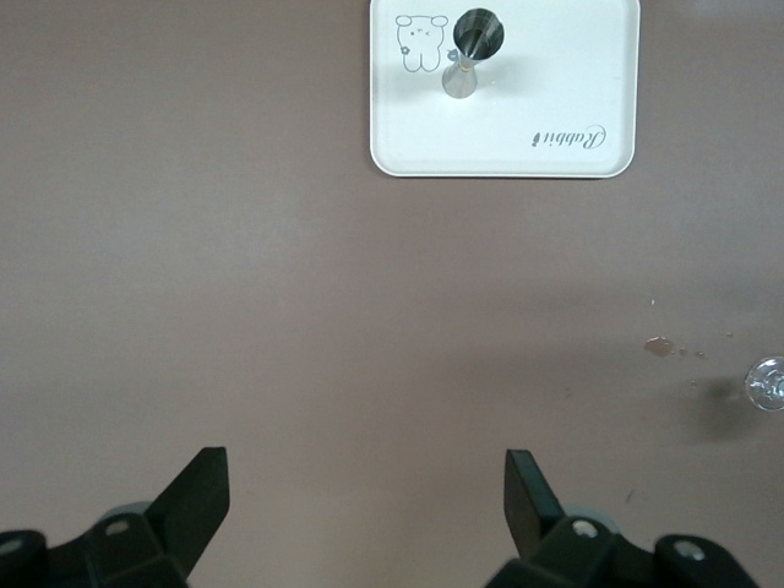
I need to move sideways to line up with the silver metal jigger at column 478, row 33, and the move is 86 millimetres to the right.
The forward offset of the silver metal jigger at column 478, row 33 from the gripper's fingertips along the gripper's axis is 296 millimetres.
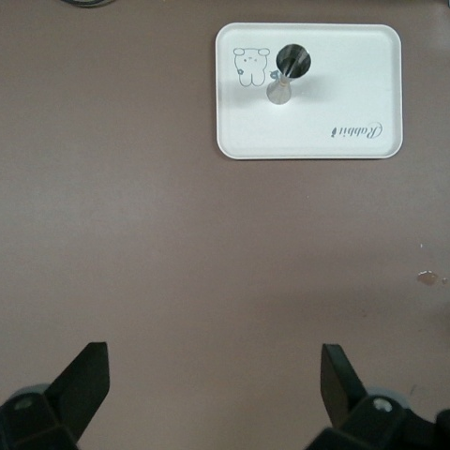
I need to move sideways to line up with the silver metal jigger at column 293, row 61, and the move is 85 millimetres to the right.
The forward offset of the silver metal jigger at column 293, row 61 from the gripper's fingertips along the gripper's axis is 342 millimetres.
